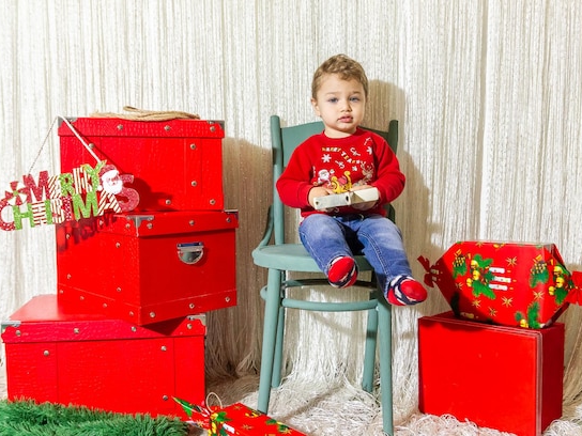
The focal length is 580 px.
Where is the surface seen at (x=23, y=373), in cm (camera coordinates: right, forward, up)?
(-60, 132, -35)

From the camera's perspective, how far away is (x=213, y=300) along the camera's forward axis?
55.4 inches

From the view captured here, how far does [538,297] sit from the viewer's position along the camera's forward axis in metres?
1.24

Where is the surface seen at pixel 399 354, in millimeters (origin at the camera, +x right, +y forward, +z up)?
(298, 1594, -375)

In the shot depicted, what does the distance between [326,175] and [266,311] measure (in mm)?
345

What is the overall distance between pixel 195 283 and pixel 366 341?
18.8 inches

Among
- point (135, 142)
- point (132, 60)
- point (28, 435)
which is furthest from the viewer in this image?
point (132, 60)

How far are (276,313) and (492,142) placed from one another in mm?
761

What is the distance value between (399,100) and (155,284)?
32.5 inches

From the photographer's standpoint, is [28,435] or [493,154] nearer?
[28,435]

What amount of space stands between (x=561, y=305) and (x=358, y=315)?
1.88ft

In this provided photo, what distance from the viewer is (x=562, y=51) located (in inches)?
59.9

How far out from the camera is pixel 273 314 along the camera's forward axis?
1.29 metres

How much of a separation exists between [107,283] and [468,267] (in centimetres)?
83

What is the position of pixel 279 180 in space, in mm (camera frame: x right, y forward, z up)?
(-26, 1378, 90)

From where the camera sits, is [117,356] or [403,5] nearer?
[117,356]

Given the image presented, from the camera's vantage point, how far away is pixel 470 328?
1297 millimetres

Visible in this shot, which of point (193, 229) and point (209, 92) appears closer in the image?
point (193, 229)

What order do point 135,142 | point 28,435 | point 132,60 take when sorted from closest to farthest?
point 28,435 → point 135,142 → point 132,60

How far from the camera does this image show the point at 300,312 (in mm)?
1680

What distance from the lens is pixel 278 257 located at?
125 centimetres

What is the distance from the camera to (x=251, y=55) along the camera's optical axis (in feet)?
5.43

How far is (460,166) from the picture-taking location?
158cm
